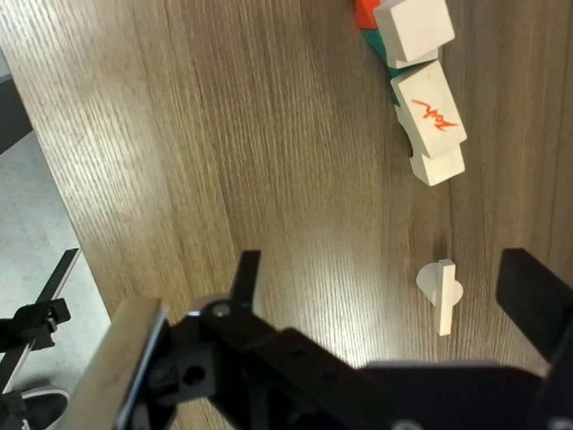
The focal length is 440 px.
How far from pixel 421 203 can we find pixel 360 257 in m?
0.07

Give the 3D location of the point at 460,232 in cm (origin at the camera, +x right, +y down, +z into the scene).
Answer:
(15.8, 1.6, 39.0)

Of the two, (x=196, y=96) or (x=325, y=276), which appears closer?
(x=196, y=96)

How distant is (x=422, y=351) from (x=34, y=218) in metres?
0.97

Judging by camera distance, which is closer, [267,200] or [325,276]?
[267,200]

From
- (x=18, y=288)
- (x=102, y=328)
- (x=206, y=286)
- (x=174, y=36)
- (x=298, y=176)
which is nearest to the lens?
(x=174, y=36)

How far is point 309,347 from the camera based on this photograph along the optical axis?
92 millimetres

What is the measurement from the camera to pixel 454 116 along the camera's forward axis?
11.49 inches

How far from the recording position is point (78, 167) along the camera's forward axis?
306mm

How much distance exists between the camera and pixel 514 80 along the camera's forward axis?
0.34 m

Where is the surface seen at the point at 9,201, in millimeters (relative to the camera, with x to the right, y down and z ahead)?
(-631, -31, 1039)

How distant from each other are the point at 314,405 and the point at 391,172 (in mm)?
294

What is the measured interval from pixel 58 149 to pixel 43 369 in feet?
3.88

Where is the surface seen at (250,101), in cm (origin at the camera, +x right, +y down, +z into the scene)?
(-2.5, -7.9, 31.0)

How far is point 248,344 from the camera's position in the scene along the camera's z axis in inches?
3.74

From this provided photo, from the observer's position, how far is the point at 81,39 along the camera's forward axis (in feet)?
0.91

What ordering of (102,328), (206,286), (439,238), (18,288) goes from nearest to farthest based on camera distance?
(206,286)
(439,238)
(18,288)
(102,328)

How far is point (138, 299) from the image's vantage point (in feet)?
0.38

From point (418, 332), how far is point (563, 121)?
23.4cm

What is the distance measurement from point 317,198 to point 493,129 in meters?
0.16

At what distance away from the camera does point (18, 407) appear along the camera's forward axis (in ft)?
1.06

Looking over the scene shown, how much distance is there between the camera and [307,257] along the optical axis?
0.37 m

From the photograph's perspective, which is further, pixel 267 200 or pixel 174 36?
pixel 267 200
